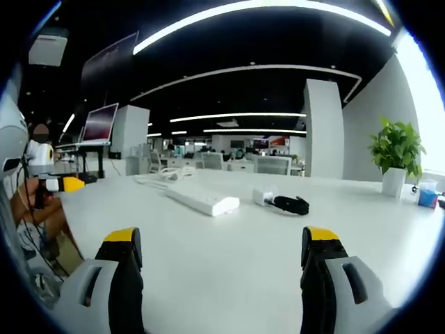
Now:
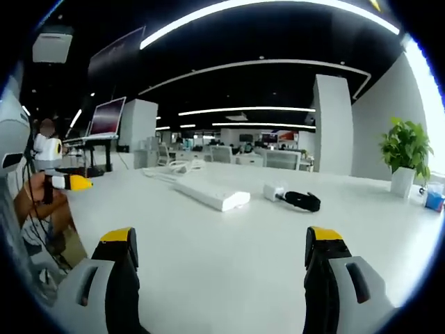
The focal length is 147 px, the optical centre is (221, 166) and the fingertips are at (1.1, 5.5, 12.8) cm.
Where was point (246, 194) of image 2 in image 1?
[235, 199]
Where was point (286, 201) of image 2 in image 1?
[275, 205]
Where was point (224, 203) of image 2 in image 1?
[213, 208]
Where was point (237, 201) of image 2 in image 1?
[227, 206]
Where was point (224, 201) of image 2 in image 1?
[213, 206]
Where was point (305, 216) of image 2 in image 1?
[294, 219]
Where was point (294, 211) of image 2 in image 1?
[283, 215]
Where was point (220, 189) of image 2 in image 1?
[210, 194]
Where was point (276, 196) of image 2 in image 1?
[265, 201]
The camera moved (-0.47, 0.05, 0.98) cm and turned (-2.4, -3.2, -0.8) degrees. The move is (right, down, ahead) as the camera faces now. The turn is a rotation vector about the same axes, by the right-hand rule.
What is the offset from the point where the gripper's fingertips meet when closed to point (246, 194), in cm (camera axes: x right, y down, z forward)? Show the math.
Same point in image 1: (235, 199)
Lens distortion: small
With the camera's turn undone = (235, 199) rotated by (2.4, 3.2, 0.8) degrees = (243, 193)
Disparity in x = 243 - 246 = -3 px, too small to triangulate
Depth ≈ 33.4 cm
Right of the camera ≈ 5.8 cm
Down from the camera ≈ 6.6 cm
From the fingertips = (right, down, depth) - fingertips = (5.8, 6.6, 33.4) - (1.1, 5.5, 12.8) = (4.7, 1.1, 20.6) cm
Would the fingertips close on that exact spot? no
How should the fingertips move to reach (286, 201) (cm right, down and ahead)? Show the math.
Same point in image 1: (275, 205)
Lens distortion: small
With the camera's turn undone = (275, 205) rotated by (2.4, 3.2, 0.8) degrees = (283, 200)
Disparity in x = 283 - 286 = -3 px, too small to triangulate
Depth ≈ 32.3 cm
Right of the camera ≈ 15.7 cm
Down from the camera ≈ 8.5 cm
From the fingertips = (right, down, depth) - fingertips = (15.7, 8.5, 32.3) - (1.1, 5.5, 12.8) = (14.6, 3.0, 19.5) cm
Would the fingertips close on that exact spot? no
